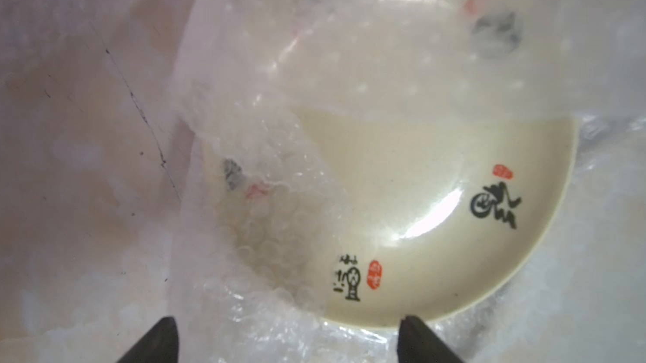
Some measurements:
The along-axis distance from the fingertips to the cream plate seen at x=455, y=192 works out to 0.057 m.
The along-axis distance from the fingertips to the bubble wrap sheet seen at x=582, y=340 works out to 0.033 m.
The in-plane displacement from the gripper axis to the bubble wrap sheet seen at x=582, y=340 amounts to 0.150 m right and 0.052 m down.
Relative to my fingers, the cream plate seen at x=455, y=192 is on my right.
